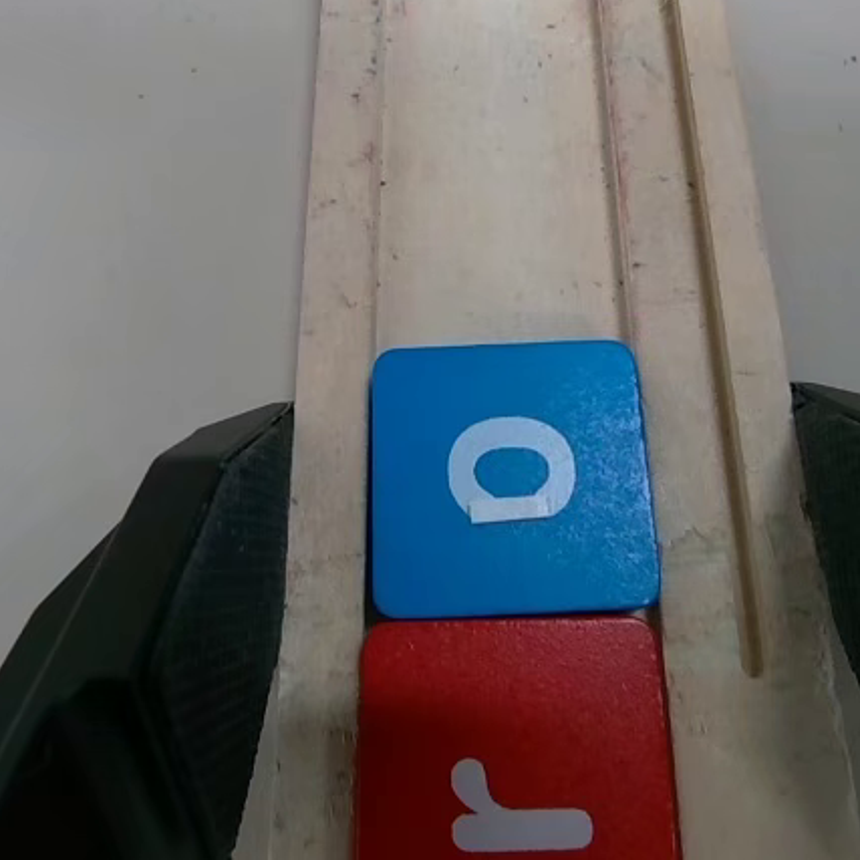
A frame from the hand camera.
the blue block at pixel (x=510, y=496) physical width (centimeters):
3.1
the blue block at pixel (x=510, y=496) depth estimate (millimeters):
87
